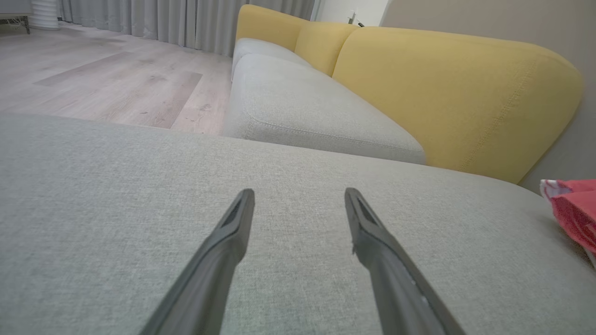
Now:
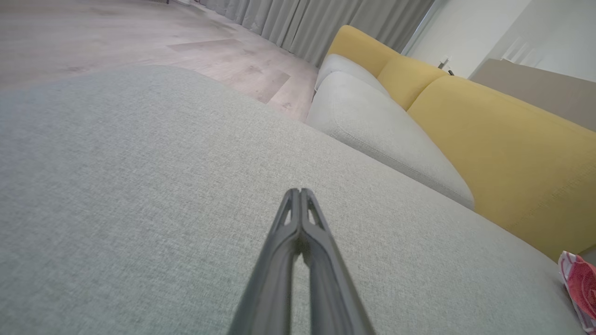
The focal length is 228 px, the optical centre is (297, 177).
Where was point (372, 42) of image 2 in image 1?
[278, 15]
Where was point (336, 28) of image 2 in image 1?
[237, 10]
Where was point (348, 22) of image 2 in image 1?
[247, 1]
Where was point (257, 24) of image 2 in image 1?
[149, 29]
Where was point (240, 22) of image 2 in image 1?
[129, 32]
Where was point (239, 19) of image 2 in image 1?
[126, 29]
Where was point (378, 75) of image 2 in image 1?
[294, 48]
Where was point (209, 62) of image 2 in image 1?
[95, 86]
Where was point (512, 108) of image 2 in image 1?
[429, 41]
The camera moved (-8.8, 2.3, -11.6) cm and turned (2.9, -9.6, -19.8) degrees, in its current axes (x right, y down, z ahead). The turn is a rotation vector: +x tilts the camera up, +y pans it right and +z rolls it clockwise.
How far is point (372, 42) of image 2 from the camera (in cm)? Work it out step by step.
Same point in image 1: (278, 15)
Lens distortion: small
Without the rotation = (278, 15) rotated by (-2.9, 9.6, 19.8) degrees = (369, 38)
Shift in y = 38 − 42 = -4 px, too small to triangulate
Depth ≈ 252.5 cm
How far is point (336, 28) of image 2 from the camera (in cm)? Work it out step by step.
Same point in image 1: (237, 10)
Lens distortion: small
Without the rotation = (237, 10) rotated by (-2.9, 9.6, 19.8) degrees = (332, 25)
Shift in x = 332 − 336 = -4 px, too small to triangulate
Depth ≈ 312.3 cm
